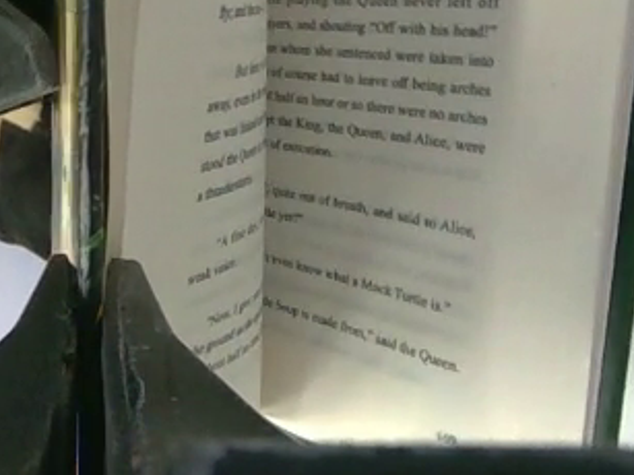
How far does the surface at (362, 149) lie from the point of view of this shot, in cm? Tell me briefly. Estimated at 20 cm.
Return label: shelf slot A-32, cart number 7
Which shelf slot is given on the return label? The shelf slot is A-32.
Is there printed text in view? Yes, there is.
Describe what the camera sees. An open book with printed black text on pale pages fills most of the view, with one page curving up beside another. Dark gripper fingers reach in from the lower left, and a dark edge runs along the bottom. Along the left side there is a shiny gold and black strip.
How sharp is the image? Fairly soft and slightly blurry.
